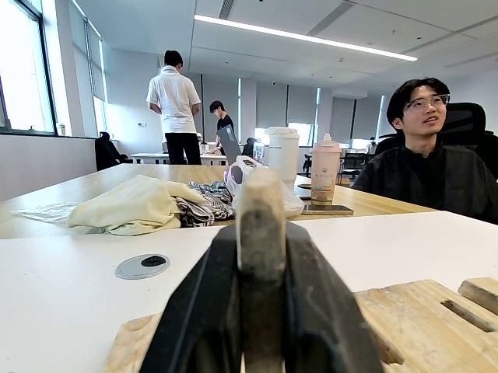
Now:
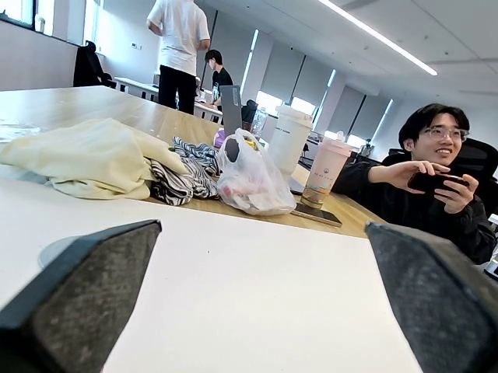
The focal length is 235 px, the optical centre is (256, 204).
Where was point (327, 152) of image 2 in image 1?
[320, 154]
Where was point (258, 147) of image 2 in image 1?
[258, 165]
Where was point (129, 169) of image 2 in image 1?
[161, 206]
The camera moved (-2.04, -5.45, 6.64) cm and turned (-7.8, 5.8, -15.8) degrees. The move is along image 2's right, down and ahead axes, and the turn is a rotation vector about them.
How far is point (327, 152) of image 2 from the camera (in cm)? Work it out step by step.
In image 1: (320, 154)
Lens distortion: small
With the camera's turn undone = (320, 154) rotated by (7.8, -5.8, 15.8) degrees = (313, 138)
Disparity in x = 313 - 327 = -14 px
Pixels from centre = 313 - 256 = 57 px
Depth = (focal length * move right - pixels from centre * move ahead) / disparity = (235 * (-2.04) - 57 * 6.64) / (-14) = (-479.4 - 378.48) / (-14) = -857.88 / (-14) = 61.3 cm
